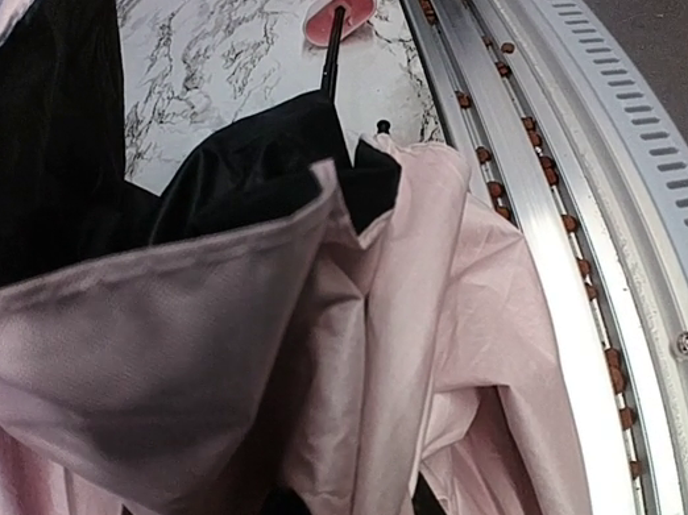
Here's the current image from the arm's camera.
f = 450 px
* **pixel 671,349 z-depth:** 143 mm
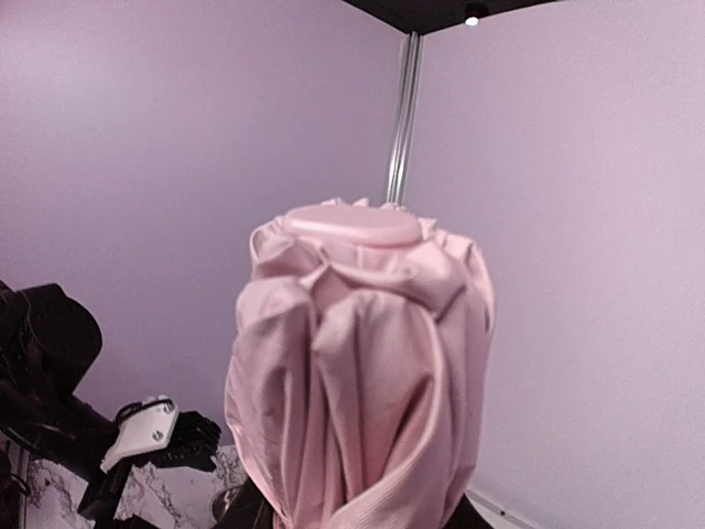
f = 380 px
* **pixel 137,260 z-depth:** 560 mm
